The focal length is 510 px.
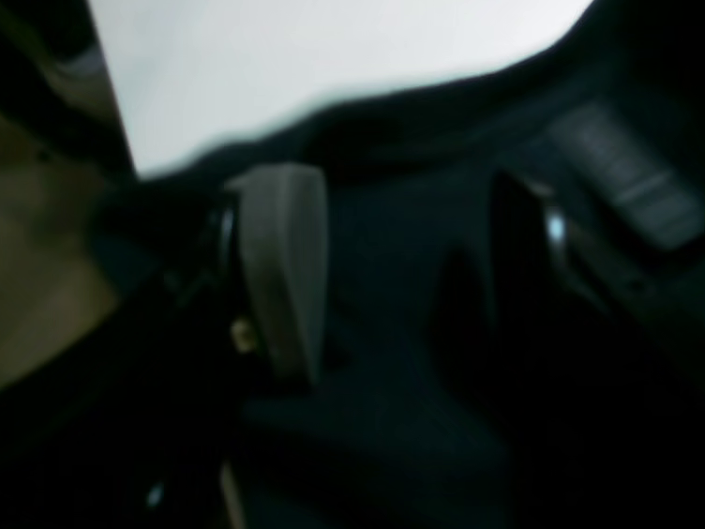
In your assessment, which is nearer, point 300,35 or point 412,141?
point 412,141

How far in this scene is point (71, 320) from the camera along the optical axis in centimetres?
103.2

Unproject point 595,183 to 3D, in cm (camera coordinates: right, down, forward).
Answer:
(7.4, -2.5, 14.8)

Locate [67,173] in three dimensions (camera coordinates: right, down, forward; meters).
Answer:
(-0.576, -0.186, 1.103)

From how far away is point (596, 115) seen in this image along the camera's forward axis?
0.153 m

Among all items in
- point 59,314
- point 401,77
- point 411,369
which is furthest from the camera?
point 59,314

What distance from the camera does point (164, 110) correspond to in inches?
8.40

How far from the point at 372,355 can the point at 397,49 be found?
12.4 cm

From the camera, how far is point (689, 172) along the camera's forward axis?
0.143 m

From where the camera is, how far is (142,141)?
0.213 meters

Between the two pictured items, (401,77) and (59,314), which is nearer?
(401,77)

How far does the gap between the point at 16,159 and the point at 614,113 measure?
4.126 feet

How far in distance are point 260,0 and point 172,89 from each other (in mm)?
52

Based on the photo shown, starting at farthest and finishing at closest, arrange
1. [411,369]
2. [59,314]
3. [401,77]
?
[59,314], [401,77], [411,369]

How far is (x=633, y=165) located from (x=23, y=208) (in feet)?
3.978

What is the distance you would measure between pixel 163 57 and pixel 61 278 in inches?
38.18

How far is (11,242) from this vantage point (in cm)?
109.1

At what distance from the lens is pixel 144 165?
20.9 cm

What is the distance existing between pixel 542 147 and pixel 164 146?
14.4 cm

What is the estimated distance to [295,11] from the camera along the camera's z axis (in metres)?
0.211

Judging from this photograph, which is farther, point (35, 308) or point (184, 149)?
point (35, 308)

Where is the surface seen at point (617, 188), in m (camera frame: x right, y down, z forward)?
(0.080, -0.023, 0.146)

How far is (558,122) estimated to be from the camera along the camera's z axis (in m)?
0.156
